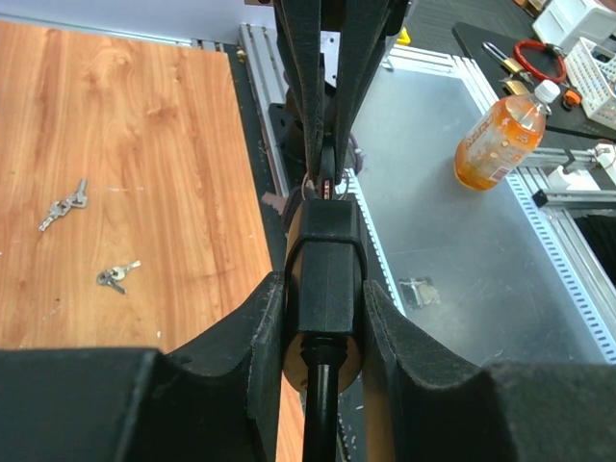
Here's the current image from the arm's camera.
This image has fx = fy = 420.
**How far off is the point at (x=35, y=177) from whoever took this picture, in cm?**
48.8cm

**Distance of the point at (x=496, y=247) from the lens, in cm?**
67.6cm

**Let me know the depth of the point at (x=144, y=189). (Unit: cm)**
52.6cm

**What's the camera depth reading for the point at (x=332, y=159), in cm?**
17.8cm

